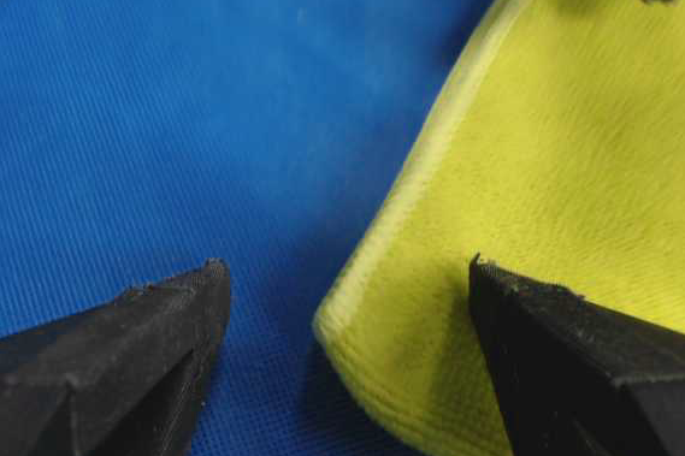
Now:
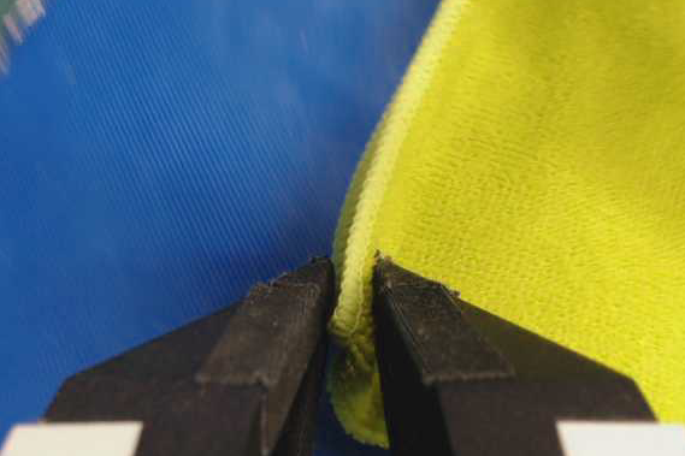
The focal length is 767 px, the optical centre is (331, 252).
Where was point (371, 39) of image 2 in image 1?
[359, 20]
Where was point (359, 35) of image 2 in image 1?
[348, 16]
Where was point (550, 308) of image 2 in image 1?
hidden
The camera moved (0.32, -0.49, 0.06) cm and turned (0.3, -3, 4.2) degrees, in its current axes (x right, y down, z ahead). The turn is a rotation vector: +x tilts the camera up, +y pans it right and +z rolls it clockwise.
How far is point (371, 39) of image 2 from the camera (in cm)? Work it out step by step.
Same point in image 1: (359, 20)
Lens distortion: small
With the camera's turn undone = (359, 20) rotated by (-0.3, 3, -4.2) degrees = (382, 21)
Disparity in y = 21 - 39 = -18 px
Pixels from centre = 21 - 252 = -231 px
Depth = (focal length * move down - pixels from centre * move ahead) / disparity = (767 * (-0.49) - (-231) * 0.06) / (-18) = (-375.83 - (-13.86)) / (-18) = -361.97 / (-18) = 20.1 cm
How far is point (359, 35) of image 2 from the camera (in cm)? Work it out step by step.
Same point in image 1: (348, 16)
Lens distortion: small
With the camera's turn undone = (348, 16) rotated by (-0.3, 3, -4.2) degrees = (371, 18)
Disparity in y = 18 - 35 = -17 px
Pixels from centre = 18 - 252 = -234 px
Depth = (focal length * move down - pixels from centre * move ahead) / disparity = (767 * (-0.49) - (-234) * 0.06) / (-17) = (-375.83 - (-14.04)) / (-17) = -361.79 / (-17) = 21.3 cm
